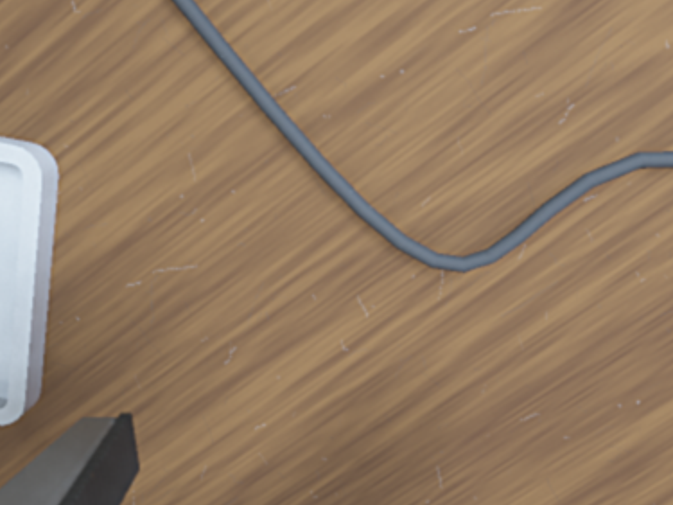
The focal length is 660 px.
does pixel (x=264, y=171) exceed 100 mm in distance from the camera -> yes
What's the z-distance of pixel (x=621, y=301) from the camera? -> ~245 mm
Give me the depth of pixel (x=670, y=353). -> ~248 mm
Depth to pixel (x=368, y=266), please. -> ~251 mm
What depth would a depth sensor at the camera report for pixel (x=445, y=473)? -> ~268 mm
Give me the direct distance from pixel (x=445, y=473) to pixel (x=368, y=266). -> ~92 mm
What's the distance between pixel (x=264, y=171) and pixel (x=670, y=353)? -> ~169 mm
